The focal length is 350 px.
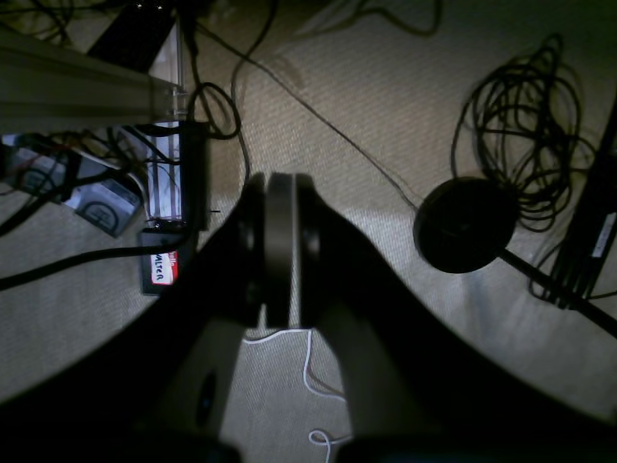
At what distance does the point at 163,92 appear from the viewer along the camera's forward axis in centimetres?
47.1

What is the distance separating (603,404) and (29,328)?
1.465m

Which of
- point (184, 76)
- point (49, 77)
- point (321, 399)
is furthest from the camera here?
point (321, 399)

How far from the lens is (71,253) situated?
0.664m

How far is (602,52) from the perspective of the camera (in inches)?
26.85

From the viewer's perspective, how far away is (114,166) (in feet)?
2.011

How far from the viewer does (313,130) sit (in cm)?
65.2

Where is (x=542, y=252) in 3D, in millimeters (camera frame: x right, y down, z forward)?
(518, 47, 815)

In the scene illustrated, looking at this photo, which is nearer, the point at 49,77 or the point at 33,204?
the point at 49,77

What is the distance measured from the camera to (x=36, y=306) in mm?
689

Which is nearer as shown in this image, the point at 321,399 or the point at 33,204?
the point at 33,204

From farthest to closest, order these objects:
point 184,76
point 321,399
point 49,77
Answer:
point 321,399, point 184,76, point 49,77

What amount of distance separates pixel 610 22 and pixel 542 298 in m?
0.572

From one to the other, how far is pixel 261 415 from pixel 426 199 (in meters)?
0.651

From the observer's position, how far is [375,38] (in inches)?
24.26

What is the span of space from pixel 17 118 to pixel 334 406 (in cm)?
89.7

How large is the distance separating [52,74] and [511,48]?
0.725 meters

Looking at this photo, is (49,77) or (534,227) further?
(534,227)

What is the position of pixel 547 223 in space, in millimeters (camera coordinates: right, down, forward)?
(515, -17, 791)

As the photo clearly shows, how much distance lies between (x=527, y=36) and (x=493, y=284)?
50.3 centimetres

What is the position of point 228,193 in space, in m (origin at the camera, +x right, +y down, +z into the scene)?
(-0.155, -0.072, 0.668)

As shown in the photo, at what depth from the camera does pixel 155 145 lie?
1.872 ft

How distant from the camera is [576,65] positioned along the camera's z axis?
68.4cm
